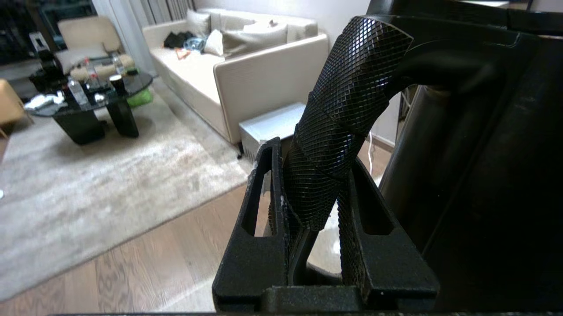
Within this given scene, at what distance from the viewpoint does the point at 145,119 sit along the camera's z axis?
8.684 feet

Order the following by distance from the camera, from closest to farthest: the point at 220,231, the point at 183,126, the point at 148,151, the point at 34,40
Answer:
1. the point at 220,231
2. the point at 148,151
3. the point at 183,126
4. the point at 34,40

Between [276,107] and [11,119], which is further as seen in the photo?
[11,119]

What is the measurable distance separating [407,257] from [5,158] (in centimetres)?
311.3

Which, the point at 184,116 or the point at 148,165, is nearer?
the point at 148,165

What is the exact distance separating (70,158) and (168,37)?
1.774 meters

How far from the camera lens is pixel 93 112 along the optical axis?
2.207 metres

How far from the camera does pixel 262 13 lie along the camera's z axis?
2.410 metres

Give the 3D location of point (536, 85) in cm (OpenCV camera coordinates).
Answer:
(7.4, -2.3, 8.3)

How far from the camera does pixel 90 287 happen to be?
4.107 feet

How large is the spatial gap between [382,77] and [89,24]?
13.300ft

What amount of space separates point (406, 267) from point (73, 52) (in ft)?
13.007

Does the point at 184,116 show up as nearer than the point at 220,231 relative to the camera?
No

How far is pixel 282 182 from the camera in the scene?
0.347 ft

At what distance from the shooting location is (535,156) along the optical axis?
3.46 inches

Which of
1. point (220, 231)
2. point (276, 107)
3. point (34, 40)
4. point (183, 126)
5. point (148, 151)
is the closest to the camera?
point (220, 231)

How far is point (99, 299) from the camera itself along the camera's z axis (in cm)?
120.6

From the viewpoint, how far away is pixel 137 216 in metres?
1.608

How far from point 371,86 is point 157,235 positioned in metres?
1.610

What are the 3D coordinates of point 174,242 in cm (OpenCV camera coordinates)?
(-54.6, 40.4, 143.5)

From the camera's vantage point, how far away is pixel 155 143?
2269mm

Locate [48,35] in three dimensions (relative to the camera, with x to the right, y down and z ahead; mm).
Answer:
(-2770, -1505, 3322)

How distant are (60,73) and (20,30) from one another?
69.5cm
